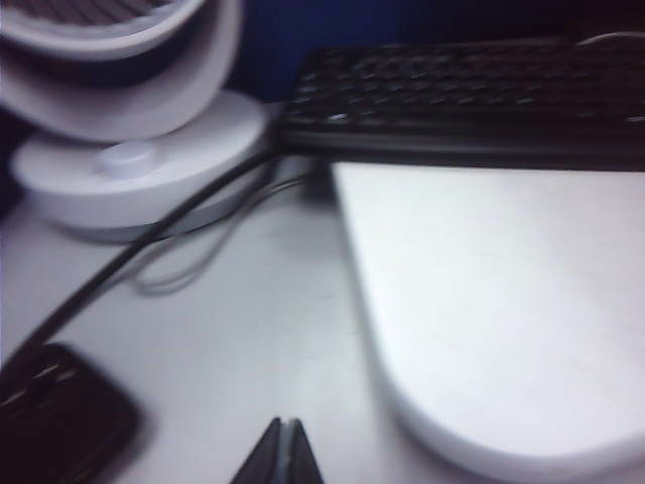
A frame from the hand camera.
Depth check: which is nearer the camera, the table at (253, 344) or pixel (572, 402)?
pixel (572, 402)
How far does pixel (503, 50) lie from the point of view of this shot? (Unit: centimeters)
35.8 cm
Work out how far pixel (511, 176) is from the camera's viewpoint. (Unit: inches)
10.9 in
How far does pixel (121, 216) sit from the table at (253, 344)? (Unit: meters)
0.139 m
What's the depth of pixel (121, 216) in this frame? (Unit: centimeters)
31.8 cm
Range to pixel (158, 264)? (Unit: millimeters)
319 mm
